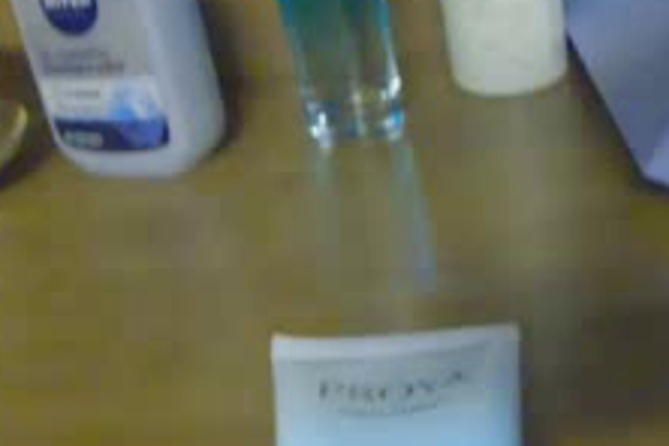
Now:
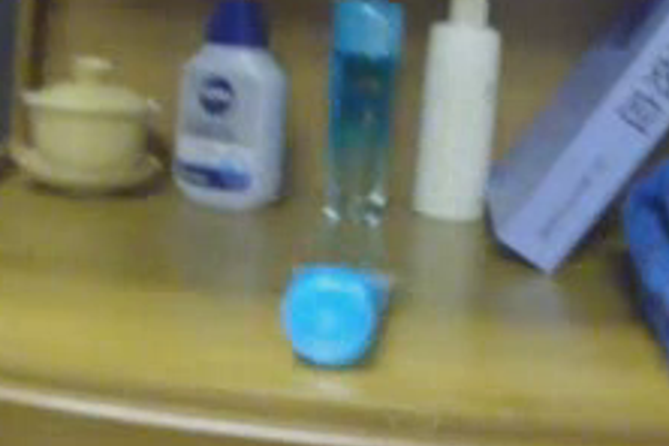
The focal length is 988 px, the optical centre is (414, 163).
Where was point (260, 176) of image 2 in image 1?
[183, 113]
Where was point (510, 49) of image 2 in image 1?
out of view
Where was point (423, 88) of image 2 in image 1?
out of view
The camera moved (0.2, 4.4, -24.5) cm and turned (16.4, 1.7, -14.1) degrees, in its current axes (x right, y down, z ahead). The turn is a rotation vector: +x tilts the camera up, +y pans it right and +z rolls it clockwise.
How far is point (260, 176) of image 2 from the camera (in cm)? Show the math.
Same point in image 1: (183, 113)
Lens distortion: too large to triangulate
Estimated depth: about 55.2 cm
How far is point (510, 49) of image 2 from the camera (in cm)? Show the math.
Same point in image 1: out of view, so can't triangulate
Estimated depth: about 62.4 cm
